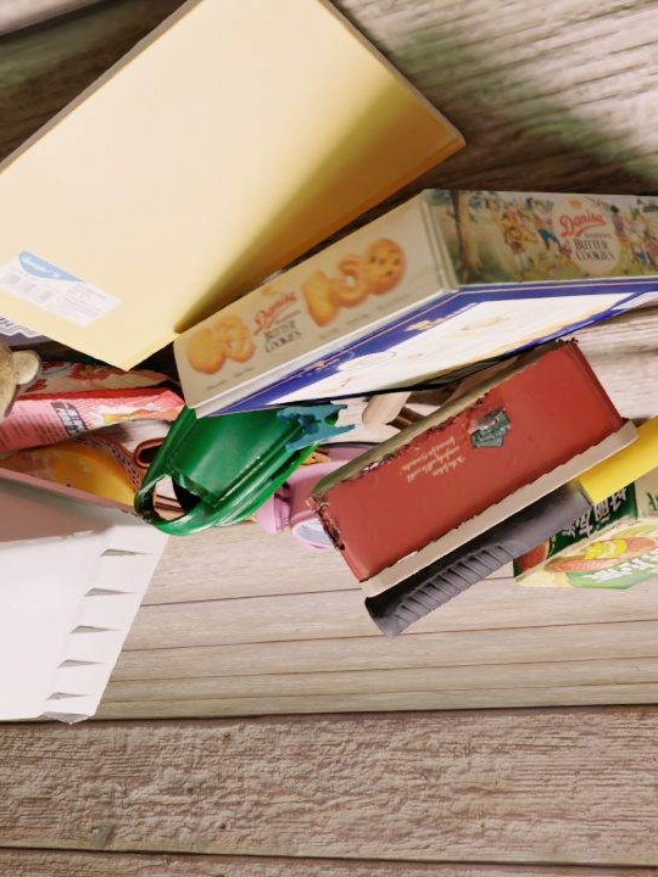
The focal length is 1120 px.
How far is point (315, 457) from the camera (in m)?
0.795
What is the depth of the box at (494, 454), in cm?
62.2
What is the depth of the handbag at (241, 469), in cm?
65.7
